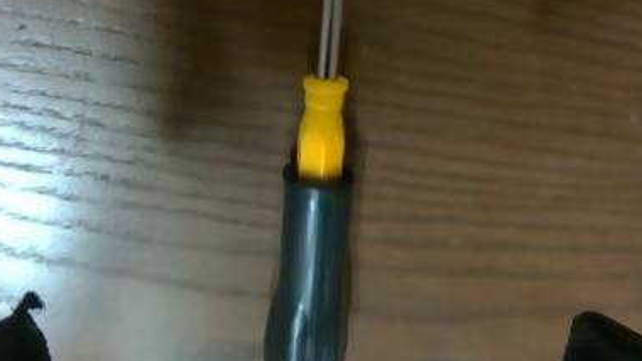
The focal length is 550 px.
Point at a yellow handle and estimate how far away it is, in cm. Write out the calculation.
Position in the image: (323, 144)
Edges: (319, 178), (324, 80)
Apparent size = √((324 - 319)² + (178 - 80)²) = 98 px
True size ≈ 2.3 cm
Depth = focal length · true size / apparent size = 550 · 2.3 / 98 = 12.9 cm
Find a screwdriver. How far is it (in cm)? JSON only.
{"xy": [308, 312], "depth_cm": 14.3}
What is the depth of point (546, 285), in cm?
17.4
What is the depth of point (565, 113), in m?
0.150
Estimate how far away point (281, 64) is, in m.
0.133
